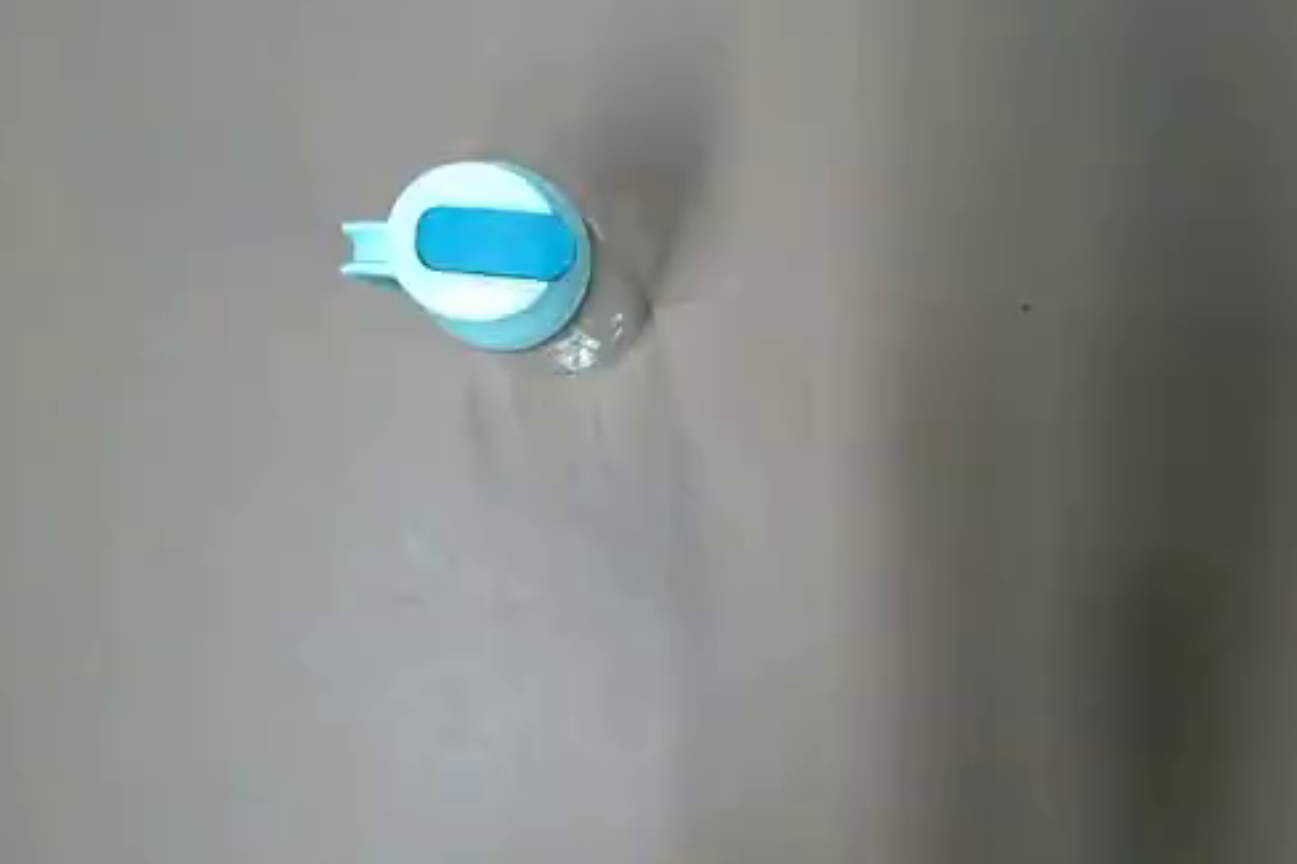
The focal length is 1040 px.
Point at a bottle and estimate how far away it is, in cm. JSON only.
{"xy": [487, 243], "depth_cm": 34.7}
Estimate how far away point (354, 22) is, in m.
0.524
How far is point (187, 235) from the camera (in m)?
0.542
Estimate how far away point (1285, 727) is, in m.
0.565
